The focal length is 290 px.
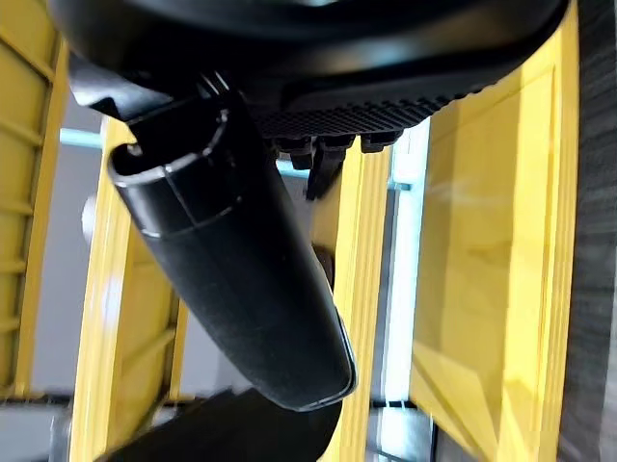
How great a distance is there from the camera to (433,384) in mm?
848

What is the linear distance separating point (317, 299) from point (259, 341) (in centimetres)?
1.9

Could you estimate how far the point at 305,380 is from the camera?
86 mm

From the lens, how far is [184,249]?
0.199 ft

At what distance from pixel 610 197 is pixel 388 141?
0.800 meters

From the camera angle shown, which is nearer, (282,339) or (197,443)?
(282,339)

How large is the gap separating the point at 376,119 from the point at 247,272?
2.00 inches

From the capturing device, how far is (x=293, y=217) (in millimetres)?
72

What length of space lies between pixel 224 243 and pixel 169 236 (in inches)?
0.43

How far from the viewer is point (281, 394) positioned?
89 mm

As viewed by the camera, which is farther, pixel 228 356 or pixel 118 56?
pixel 228 356

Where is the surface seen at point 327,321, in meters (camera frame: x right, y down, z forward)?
(0.006, 0.025, 0.085)

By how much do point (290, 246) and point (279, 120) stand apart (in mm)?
31

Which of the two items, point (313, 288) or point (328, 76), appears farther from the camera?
point (313, 288)

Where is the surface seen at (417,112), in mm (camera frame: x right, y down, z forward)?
(28, -31, 73)

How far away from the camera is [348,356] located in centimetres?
9.8

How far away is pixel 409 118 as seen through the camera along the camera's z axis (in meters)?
0.078

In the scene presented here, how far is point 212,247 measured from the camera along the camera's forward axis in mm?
61

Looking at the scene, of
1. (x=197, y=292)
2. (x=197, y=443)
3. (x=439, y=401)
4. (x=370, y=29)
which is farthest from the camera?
(x=439, y=401)

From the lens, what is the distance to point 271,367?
80 millimetres

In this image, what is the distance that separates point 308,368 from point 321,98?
2.81 inches

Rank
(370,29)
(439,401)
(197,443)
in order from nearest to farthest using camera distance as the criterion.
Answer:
(370,29), (197,443), (439,401)

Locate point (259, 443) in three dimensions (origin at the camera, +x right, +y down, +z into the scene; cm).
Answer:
(-3.8, 16.3, 22.7)
